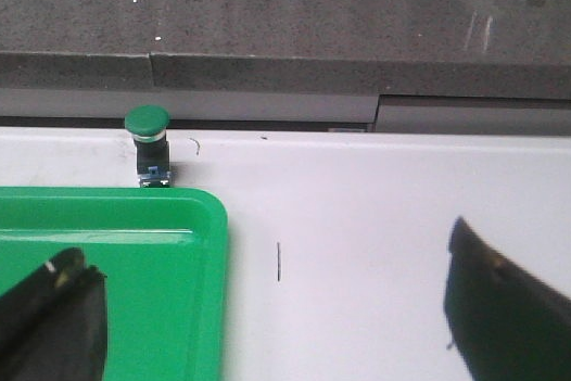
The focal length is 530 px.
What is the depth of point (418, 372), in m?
0.370
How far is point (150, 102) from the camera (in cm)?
55.0
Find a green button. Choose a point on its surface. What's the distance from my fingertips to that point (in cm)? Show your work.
Where the fingertips would meet: pixel (274, 282), depth ≈ 11.7 cm
Green button: pixel (147, 121), depth ≈ 45.7 cm
Forward = object depth − fingertip depth = 45.7 − 11.7 = 34.0 cm
Right of the fingertips ≈ -10.0 cm
Down from the fingertips ≈ -4.5 cm
Total distance = √(forward² + right² + down²) = √(34.0² + (-10.0)² + (-4.5)²) = 35.7 cm
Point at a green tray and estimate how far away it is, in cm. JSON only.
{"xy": [156, 240], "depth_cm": 45.1}
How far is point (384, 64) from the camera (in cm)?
50.4
